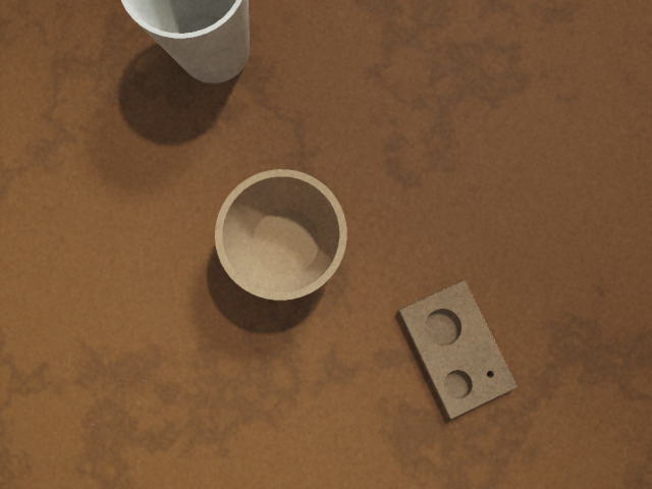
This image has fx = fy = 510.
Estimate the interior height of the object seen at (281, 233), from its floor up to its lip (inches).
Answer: 1.6 inches
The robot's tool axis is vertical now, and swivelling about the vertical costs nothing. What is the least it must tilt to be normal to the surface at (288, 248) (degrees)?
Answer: 0°
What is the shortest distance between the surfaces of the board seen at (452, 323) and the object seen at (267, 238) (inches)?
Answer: 2.3 inches
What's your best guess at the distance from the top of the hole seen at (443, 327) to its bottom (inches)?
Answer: 0.3 inches
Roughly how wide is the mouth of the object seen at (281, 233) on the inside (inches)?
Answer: 3.0 inches
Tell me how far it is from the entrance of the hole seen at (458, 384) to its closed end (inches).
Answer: 0.3 inches
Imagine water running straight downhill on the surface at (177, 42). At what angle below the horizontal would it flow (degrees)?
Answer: 84°
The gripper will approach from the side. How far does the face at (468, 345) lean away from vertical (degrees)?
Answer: 90°
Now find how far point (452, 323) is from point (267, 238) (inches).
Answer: 5.9 inches
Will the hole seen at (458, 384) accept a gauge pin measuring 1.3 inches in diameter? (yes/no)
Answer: no
